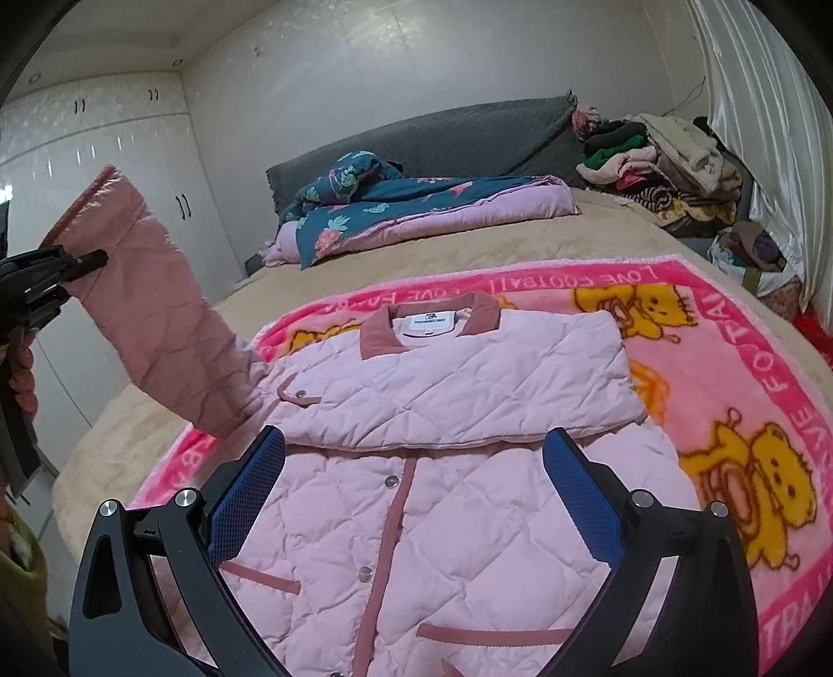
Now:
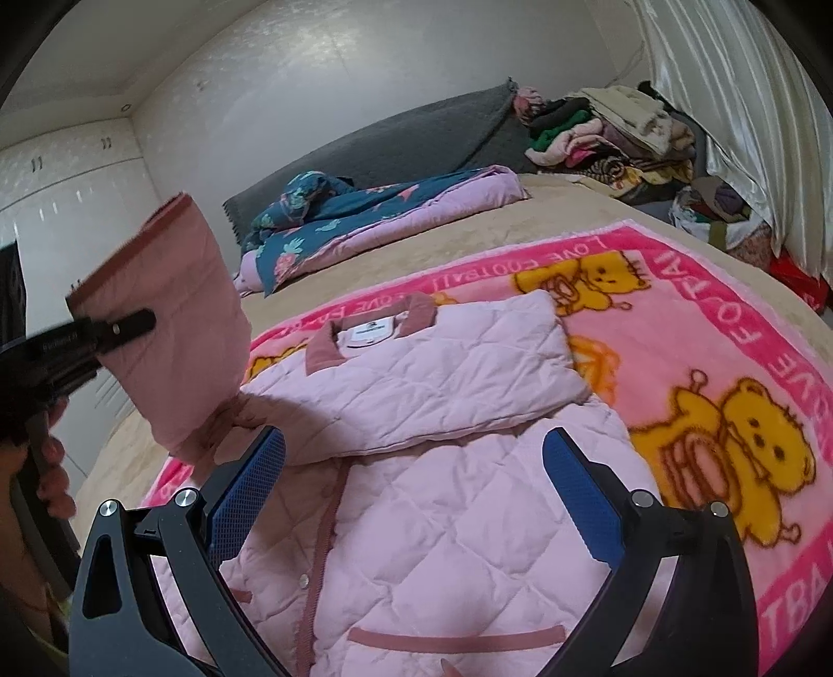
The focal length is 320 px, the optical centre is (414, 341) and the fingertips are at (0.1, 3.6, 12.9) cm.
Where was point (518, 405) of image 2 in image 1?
[590, 418]
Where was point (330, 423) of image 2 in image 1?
[399, 412]
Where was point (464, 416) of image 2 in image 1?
[541, 422]
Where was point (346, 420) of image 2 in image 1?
[418, 411]
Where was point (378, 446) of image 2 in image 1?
[453, 442]
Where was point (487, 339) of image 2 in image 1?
[559, 351]
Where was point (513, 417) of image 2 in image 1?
[585, 428]
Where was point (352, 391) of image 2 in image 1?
[423, 382]
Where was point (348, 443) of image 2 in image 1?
[421, 436]
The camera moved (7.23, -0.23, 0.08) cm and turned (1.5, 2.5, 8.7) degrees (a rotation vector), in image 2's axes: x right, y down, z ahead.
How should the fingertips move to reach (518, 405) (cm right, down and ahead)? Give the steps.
Match in image 1: (590, 418)
Lens distortion: too large to triangulate
Depth by eye ≈ 26.6 cm
Right of the camera ≈ 9.1 cm
Down from the camera ≈ 5.6 cm
Offset = (right, down, depth) − fingertips = (9.1, 5.6, 26.6) − (0.1, 3.6, 12.9) = (9.0, 2.0, 13.7) cm
Between the fingers? no
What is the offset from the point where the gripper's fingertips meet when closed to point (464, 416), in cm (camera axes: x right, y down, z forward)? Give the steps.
Match in image 1: (541, 422)
Lens distortion: too large to triangulate
Depth by eye ≈ 27.9 cm
Right of the camera ≈ 4.4 cm
Down from the camera ≈ 6.7 cm
Offset = (right, down, depth) − fingertips = (4.4, 6.7, 27.9) − (0.1, 3.6, 12.9) = (4.3, 3.1, 15.0) cm
Between the fingers? no
